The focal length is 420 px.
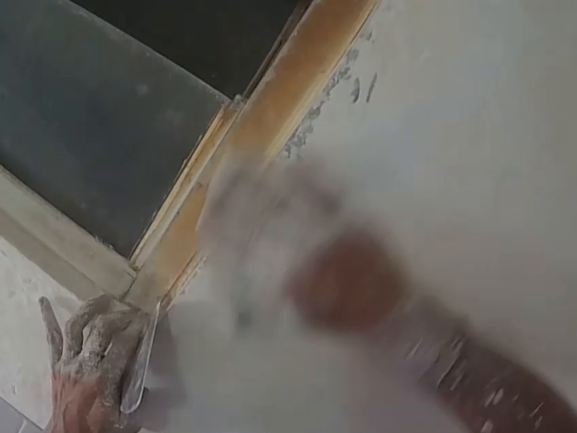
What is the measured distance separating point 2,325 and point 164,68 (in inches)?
12.43

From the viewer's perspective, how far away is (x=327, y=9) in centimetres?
27.3

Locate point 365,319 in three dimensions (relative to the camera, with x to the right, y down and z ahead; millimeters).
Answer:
(53, 68, 274)

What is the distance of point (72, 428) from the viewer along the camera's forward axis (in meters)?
0.289

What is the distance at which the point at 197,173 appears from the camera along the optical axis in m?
0.324

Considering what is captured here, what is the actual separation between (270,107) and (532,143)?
0.667 feet

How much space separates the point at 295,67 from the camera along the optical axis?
288 mm

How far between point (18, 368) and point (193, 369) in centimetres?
21.8

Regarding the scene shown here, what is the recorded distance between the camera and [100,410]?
11.41 inches

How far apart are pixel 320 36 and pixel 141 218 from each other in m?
0.207

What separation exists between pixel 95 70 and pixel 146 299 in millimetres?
208

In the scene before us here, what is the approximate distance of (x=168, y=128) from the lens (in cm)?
31.2

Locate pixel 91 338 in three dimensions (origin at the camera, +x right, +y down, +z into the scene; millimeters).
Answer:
(-157, 103, 309)

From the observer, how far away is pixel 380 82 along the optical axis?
0.268 metres

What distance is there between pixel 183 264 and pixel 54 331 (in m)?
0.135

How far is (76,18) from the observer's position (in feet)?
0.923

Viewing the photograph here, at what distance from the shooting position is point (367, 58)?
0.263 m

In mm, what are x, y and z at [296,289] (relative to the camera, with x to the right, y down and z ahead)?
(6, 48, 276)
